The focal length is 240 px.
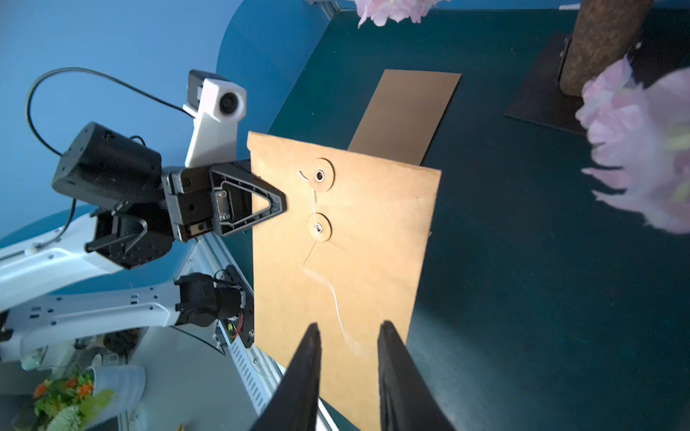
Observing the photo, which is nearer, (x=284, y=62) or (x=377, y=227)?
(x=377, y=227)

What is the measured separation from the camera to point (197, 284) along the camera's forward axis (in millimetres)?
482

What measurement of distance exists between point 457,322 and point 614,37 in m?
0.361

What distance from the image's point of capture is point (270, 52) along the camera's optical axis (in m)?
0.688

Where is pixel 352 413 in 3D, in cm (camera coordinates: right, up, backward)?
(0.6, -18.1, -22.1)

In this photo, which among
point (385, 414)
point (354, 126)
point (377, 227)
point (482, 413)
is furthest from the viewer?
point (354, 126)

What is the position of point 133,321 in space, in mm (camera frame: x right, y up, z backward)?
(-357, -190, -408)

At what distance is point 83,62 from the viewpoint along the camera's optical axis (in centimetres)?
48.1

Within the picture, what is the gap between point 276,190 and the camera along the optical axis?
0.213m

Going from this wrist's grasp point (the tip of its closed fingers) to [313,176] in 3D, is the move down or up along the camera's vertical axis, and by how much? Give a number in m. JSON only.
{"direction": "up", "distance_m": 0.069}

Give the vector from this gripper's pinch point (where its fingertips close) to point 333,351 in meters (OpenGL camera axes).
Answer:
(-0.011, -0.075, -0.122)

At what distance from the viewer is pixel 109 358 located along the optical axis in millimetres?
803

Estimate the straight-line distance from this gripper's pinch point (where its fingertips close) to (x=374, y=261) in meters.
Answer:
0.084

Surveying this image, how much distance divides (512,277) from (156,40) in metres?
0.802

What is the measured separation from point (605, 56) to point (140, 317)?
74.9 cm

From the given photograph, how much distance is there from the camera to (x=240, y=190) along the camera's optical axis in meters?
0.234

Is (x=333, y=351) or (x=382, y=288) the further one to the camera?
(x=333, y=351)

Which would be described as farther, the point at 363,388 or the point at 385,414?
the point at 363,388

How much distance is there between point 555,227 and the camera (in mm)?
316

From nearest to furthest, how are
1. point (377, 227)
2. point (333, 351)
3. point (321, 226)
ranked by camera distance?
point (377, 227)
point (321, 226)
point (333, 351)

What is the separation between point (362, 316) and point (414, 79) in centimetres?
46.2

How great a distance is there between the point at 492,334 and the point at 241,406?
1.665 feet

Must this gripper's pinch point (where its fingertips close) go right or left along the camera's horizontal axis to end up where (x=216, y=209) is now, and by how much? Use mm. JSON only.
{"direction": "left", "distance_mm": 125}

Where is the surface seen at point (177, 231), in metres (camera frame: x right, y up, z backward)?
(-0.157, -0.026, -0.225)

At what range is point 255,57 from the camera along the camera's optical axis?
671 mm

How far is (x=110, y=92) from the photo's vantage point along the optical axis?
525 mm

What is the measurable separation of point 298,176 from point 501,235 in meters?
0.306
